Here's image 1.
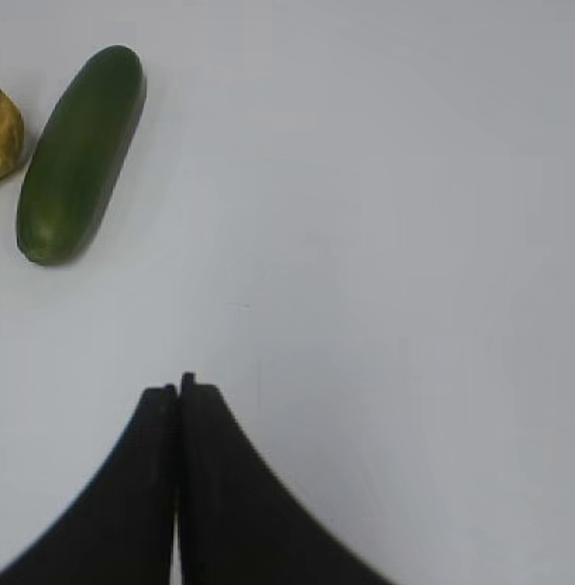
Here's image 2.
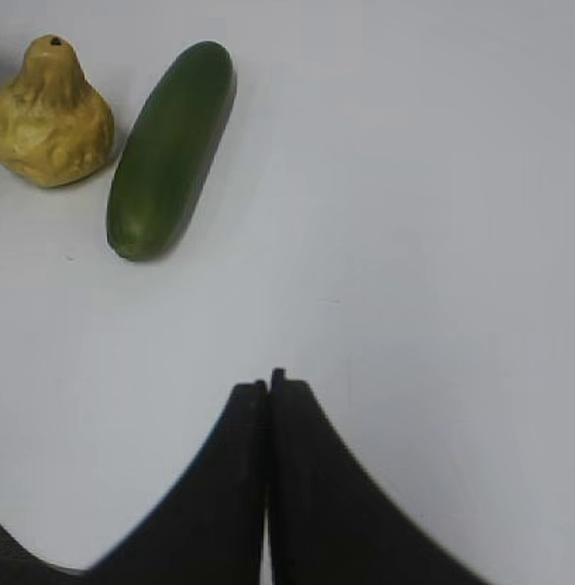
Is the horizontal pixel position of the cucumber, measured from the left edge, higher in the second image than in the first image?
yes
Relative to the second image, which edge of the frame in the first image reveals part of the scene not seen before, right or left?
right
